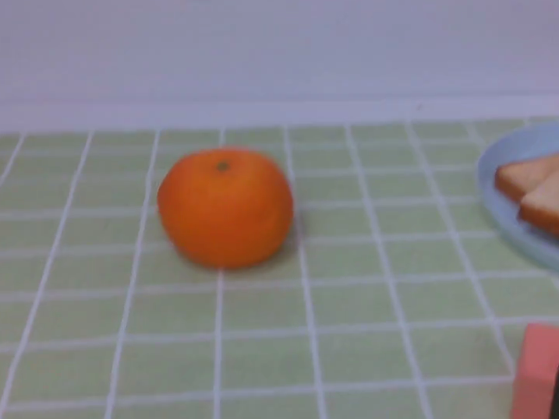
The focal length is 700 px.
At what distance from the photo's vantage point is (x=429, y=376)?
0.333 meters

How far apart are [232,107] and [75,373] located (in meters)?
0.288

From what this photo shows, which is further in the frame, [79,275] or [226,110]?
[226,110]

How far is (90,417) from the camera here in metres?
0.319

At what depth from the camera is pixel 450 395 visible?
32.4 centimetres

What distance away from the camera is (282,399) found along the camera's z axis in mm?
324

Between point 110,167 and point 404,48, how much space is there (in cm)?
25.0

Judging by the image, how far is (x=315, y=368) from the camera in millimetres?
339

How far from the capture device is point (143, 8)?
543 mm

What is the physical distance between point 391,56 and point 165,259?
0.272m

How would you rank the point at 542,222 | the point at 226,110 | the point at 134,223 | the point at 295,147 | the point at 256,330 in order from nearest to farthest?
the point at 256,330 → the point at 542,222 → the point at 134,223 → the point at 295,147 → the point at 226,110

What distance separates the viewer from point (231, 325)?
36.6 cm

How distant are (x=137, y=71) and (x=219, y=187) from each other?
0.231 metres

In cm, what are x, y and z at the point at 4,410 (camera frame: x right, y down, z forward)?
(-12.3, 9.1, 32.3)

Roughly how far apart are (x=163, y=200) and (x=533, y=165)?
235 mm

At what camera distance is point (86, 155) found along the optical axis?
512mm

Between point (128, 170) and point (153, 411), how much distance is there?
21.6 cm

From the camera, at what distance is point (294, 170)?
492mm

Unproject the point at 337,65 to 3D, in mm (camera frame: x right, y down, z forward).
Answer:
(47, -117, 576)

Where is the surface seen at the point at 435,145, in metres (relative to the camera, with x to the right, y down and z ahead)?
(0.116, -0.048, 0.520)

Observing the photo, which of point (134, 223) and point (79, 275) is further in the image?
point (134, 223)

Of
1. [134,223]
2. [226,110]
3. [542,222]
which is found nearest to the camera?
[542,222]
